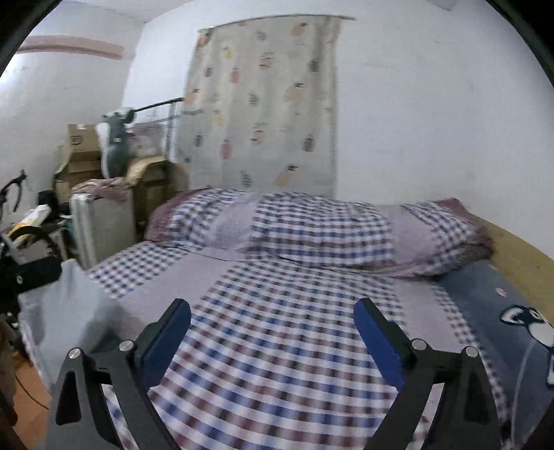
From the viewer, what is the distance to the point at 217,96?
50.85 inches

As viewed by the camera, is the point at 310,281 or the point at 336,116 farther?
the point at 336,116

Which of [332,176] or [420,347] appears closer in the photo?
[420,347]

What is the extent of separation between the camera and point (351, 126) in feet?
3.770

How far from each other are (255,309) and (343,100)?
1.307 m

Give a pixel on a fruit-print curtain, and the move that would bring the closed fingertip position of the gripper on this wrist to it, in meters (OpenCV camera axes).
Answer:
(263, 104), offset (-0.068, -0.967, 1.118)

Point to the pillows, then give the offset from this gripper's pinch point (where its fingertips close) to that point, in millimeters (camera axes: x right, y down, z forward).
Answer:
(322,228), offset (223, -91, 832)

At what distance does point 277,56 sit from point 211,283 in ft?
4.967

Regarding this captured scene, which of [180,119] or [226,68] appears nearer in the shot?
[226,68]

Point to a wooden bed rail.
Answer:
(519, 249)

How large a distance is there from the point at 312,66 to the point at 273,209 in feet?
3.463

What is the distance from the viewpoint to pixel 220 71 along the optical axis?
1.214m

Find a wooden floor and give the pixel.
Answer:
[31, 391]

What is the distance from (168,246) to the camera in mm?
1002

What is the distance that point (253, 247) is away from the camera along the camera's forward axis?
0.982 meters

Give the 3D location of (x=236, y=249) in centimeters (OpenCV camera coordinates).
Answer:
(-17.1, 4.0, 98.7)

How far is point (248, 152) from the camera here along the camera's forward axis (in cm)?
138.2

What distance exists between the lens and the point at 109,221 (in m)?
1.077

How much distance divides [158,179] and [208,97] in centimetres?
73.7

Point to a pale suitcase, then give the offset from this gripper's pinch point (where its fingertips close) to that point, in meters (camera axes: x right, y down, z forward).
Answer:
(100, 225), offset (-1.079, -0.133, 0.885)

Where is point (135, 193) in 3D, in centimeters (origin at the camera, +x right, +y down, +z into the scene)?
(-97.7, -33.4, 126.1)

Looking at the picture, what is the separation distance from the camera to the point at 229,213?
103.9cm
